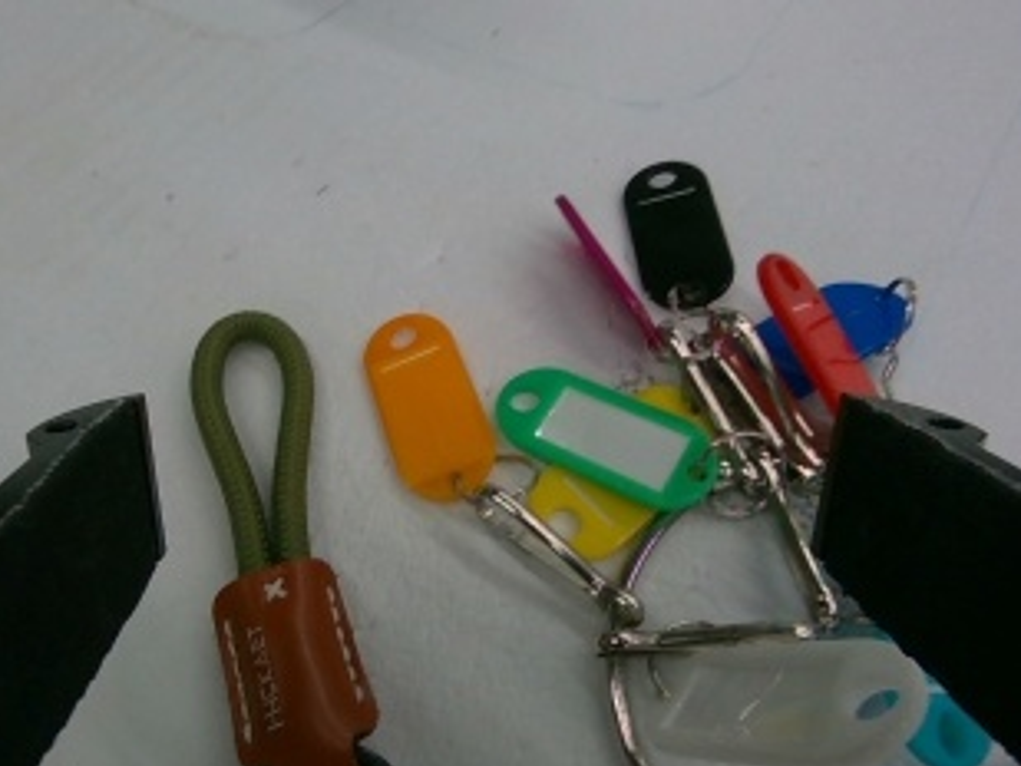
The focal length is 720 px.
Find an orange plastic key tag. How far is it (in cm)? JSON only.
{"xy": [437, 420], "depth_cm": 15.4}
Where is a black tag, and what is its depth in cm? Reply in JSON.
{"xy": [669, 206], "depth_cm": 18.3}
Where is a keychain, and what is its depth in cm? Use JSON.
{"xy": [305, 711], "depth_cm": 11.8}
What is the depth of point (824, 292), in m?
0.165
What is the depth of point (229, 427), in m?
0.154
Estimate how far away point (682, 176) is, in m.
0.186
